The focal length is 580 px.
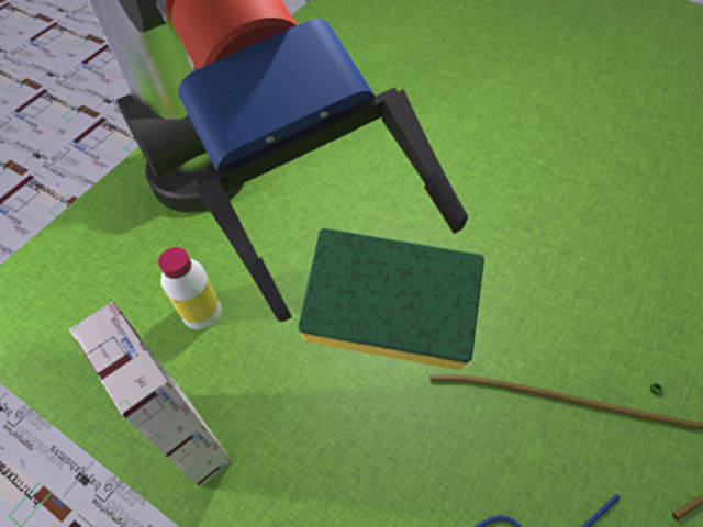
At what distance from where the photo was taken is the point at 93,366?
1.343ft

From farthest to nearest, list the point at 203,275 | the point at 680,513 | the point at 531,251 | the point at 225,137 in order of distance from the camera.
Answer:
the point at 531,251 → the point at 203,275 → the point at 680,513 → the point at 225,137

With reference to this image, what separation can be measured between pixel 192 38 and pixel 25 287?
1.586 ft

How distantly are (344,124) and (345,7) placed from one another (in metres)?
0.742

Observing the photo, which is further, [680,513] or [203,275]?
[203,275]

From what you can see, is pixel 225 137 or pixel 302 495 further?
pixel 302 495

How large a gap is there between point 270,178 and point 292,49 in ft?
1.433

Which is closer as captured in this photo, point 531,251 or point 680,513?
point 680,513

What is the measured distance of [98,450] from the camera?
0.567 meters

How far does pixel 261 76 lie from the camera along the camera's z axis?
32.9 cm

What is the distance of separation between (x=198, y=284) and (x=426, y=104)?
17.24 inches

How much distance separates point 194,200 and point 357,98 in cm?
43.4

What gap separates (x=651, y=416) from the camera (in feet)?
1.791

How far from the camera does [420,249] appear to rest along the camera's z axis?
0.298 metres

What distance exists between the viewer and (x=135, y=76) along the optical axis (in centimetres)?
59.9

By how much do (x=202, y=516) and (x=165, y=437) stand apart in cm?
12.8

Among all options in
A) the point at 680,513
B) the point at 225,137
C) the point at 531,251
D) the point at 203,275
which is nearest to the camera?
the point at 225,137

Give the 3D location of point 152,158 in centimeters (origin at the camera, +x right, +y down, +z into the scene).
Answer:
(-22.5, -11.8, 65.1)

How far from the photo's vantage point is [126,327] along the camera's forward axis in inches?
16.77

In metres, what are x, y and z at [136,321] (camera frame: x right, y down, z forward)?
(-0.242, 0.065, 0.650)

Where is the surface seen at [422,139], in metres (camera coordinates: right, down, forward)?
(0.040, -0.070, 0.326)

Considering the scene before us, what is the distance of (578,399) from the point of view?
1.836ft

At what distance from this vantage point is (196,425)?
46.3 centimetres
